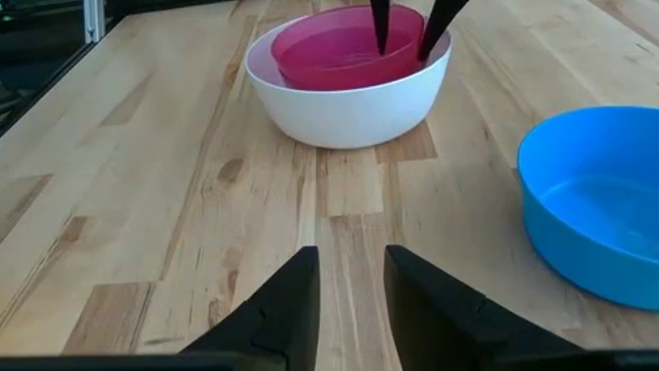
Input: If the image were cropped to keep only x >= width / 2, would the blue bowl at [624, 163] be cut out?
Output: No
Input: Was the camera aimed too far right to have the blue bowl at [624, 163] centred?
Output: No
